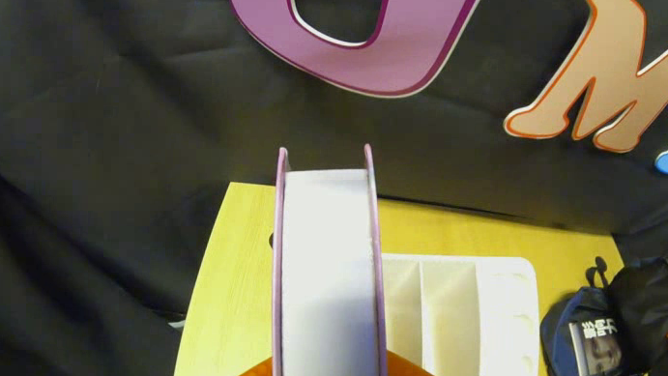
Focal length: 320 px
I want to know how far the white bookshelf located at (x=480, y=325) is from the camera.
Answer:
346 millimetres
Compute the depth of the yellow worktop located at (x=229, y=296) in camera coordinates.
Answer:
464 millimetres
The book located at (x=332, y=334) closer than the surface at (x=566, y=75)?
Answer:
yes
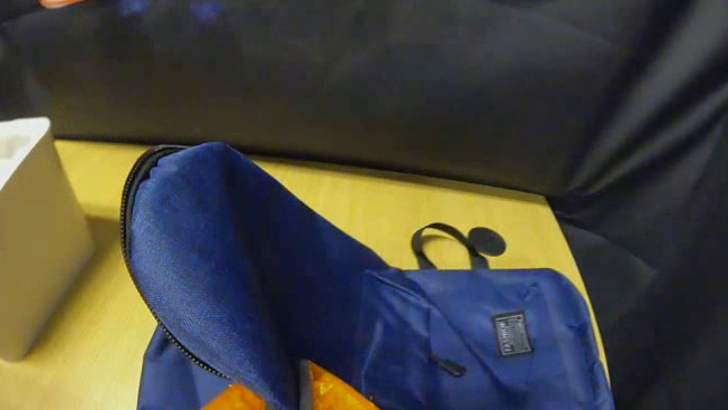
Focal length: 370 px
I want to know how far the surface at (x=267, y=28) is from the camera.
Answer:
342 millimetres
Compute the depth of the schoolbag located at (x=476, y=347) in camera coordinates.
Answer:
288 millimetres
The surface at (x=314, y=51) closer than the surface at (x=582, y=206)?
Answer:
yes
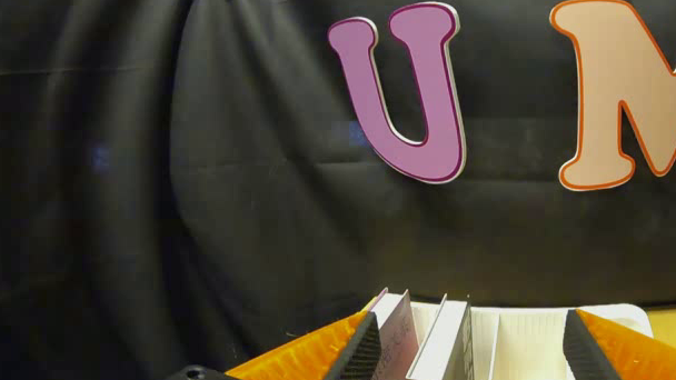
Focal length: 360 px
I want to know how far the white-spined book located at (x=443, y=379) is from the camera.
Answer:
243 millimetres
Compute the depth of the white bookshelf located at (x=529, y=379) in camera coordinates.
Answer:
374 millimetres
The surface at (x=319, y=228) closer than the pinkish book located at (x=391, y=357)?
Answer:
no
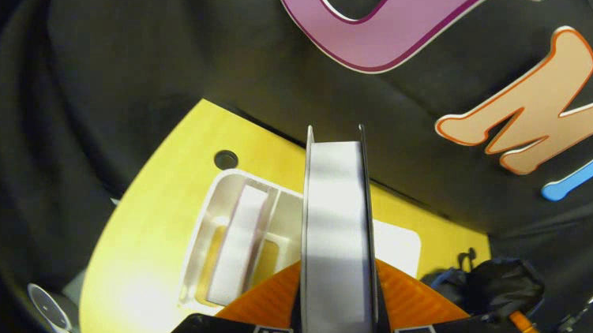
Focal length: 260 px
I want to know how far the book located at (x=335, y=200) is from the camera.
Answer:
129 millimetres
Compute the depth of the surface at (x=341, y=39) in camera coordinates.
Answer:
297 millimetres
